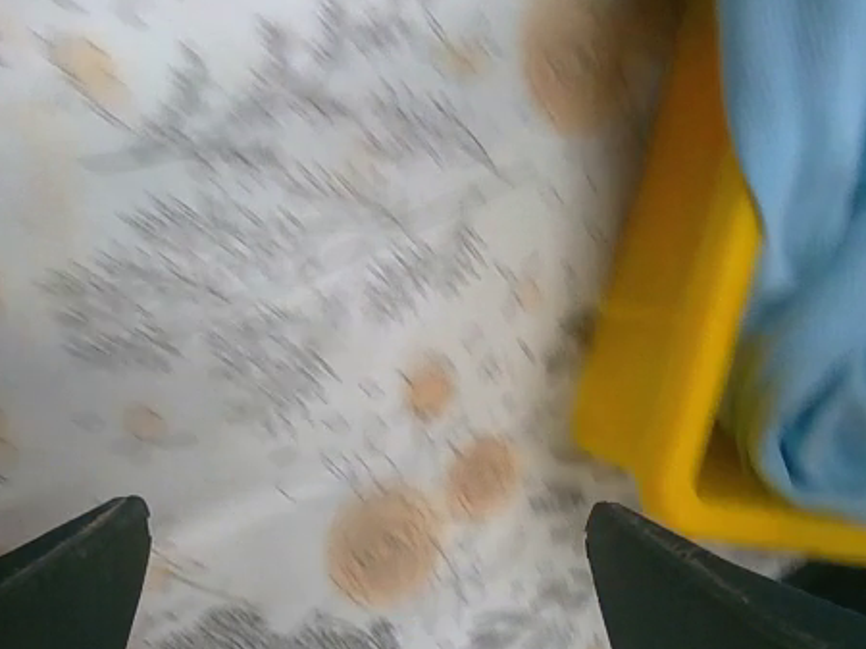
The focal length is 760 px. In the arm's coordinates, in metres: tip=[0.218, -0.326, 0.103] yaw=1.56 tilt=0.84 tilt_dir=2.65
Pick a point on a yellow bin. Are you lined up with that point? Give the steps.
Yellow bin: pixel (678, 293)
Spot straight below the gripper: (240, 447)
Offset right in the image ≈ 0.123 m
Offset up in the image ≈ 0.046 m
Image right, in the arm's axes = (cos(yaw), sin(yaw)) = (cos(1.56), sin(1.56)) = (0.011, 1.000)
Image up, in the arm's axes = (-sin(yaw), cos(yaw)) = (-1.000, 0.011)
Move = offset right × image right + offset up × image up = 0.123 × (0.011, 1.000) + 0.046 × (-1.000, 0.011) = (-0.045, 0.124) m
New position = tip + move = (0.218, -0.326) + (-0.045, 0.124) = (0.173, -0.202) m
Length of the move = √((-0.045)² + 0.124²) = 0.132 m
Lined up (within 0.02 m)? 0.132 ≥ 0.02, so no
